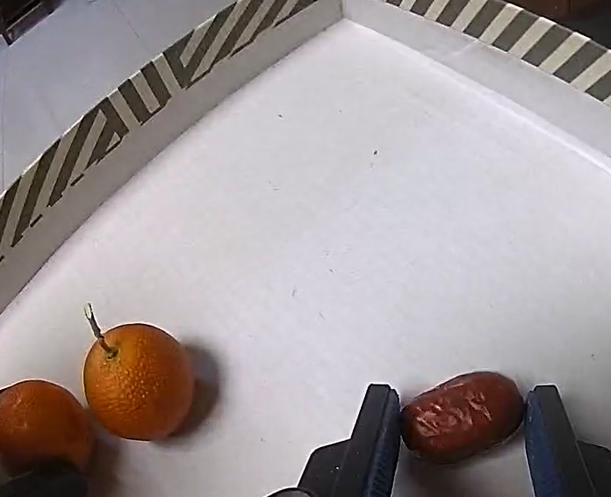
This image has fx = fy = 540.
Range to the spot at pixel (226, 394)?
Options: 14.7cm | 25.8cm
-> 14.7cm
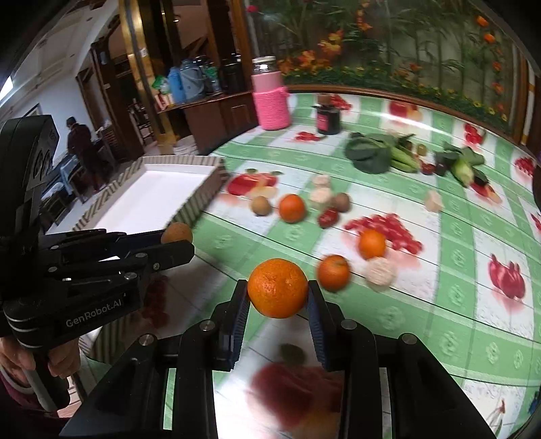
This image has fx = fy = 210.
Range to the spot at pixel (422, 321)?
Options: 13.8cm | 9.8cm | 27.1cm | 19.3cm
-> 13.8cm
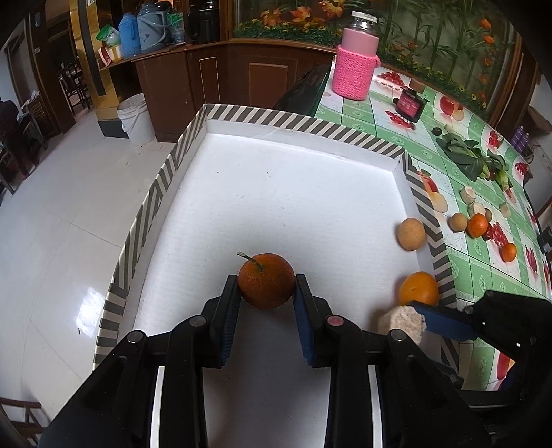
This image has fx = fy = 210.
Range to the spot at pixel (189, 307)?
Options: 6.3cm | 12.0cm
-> 12.0cm
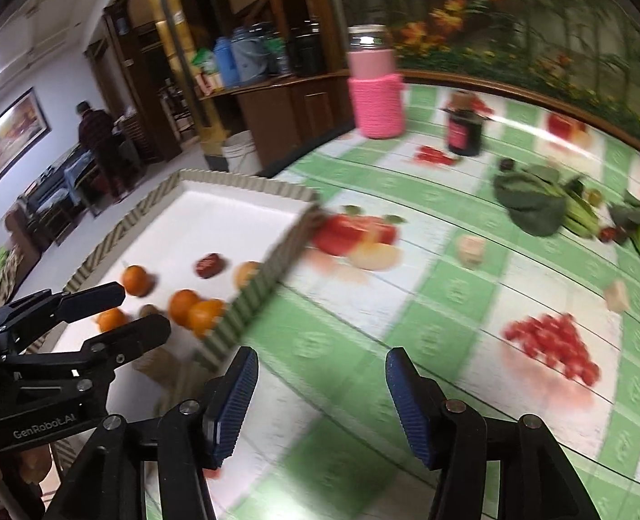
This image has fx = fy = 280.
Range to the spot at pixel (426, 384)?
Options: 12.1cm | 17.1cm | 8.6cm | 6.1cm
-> 8.6cm
